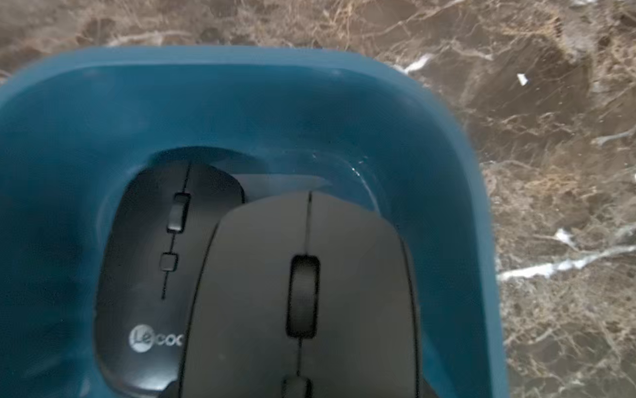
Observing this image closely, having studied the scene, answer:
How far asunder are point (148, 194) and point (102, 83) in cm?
4.3

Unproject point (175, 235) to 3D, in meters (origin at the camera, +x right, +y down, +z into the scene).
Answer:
(-0.056, 0.014, 0.127)

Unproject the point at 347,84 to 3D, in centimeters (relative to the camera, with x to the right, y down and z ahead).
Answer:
(0.9, -3.5, 11.3)

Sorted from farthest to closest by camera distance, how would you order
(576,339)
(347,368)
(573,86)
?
(573,86) > (576,339) > (347,368)

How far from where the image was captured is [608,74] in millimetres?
203

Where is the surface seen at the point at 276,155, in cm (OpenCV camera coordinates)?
(-2.1, -1.9, 15.9)

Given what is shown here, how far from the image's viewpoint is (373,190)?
16.3cm

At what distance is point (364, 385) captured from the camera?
0.241ft

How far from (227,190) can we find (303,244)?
6.8cm

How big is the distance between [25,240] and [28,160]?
27mm

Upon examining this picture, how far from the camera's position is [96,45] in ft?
0.54

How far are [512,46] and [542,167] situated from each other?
0.213 feet

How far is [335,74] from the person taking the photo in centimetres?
10.9

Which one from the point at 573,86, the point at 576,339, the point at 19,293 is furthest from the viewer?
the point at 573,86

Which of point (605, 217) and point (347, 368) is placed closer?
point (347, 368)

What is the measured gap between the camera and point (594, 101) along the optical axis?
0.655 ft

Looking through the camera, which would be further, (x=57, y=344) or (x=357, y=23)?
(x=357, y=23)

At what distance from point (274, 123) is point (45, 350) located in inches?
4.72

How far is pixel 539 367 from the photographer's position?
173 millimetres

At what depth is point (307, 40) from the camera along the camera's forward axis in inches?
7.13

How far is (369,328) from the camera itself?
0.254 feet

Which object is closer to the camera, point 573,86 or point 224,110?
point 224,110

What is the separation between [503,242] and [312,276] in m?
0.14
